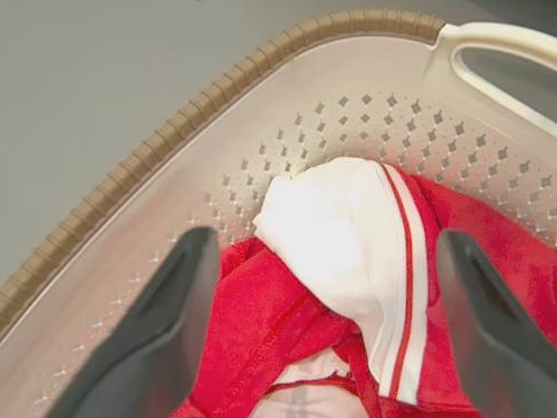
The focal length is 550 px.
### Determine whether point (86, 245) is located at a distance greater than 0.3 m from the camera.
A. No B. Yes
A

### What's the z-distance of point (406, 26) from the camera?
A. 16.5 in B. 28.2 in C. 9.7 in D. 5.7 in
C

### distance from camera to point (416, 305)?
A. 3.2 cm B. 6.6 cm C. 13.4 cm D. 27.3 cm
D

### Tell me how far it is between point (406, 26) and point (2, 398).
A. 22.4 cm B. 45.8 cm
A

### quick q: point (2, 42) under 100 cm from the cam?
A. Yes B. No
A

